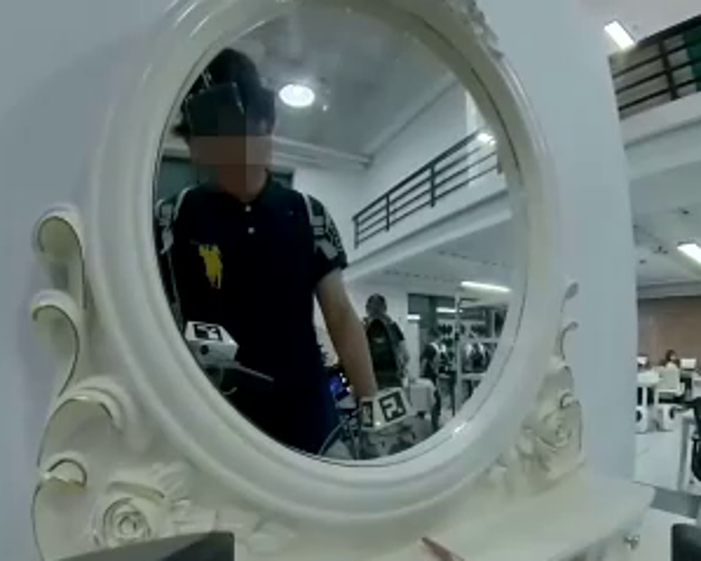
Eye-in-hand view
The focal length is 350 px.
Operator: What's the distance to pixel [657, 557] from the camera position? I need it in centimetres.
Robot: Roughly 27.5 cm from the viewpoint.
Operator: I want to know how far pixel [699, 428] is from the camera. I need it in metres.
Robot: Pixel [699, 428] sits about 1.531 m away.
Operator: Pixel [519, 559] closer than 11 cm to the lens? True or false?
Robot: false
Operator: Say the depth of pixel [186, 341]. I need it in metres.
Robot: About 0.303 m from the camera.
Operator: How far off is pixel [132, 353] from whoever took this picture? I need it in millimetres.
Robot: Maybe 261 mm.
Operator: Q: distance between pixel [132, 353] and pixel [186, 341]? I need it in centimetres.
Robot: ~4.9 cm
